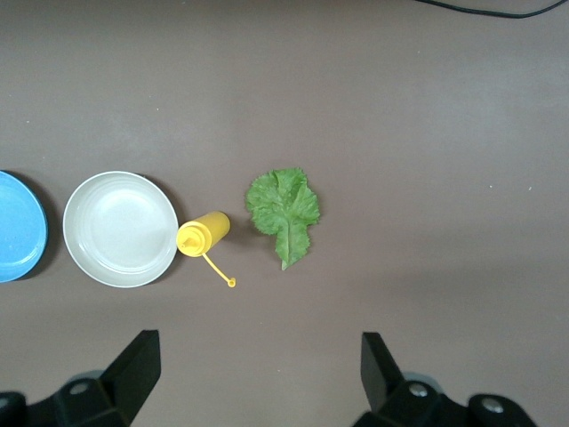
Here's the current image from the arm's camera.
[INFO] viewer distance to the blue plate at <18, 227>: 589 millimeters
[INFO] depth order the yellow squeeze bottle at <203, 235> vs the crinkled green lettuce leaf at <284, 212> - farther: the crinkled green lettuce leaf
[INFO] depth to the surface at <420, 337>: 609 millimeters
[INFO] the beige plate at <121, 228> distance to camera: 594 millimeters
[INFO] lens-to-surface at <416, 320> distance: 605 millimeters
[INFO] estimated depth of the surface at <202, 191>: 587 millimeters
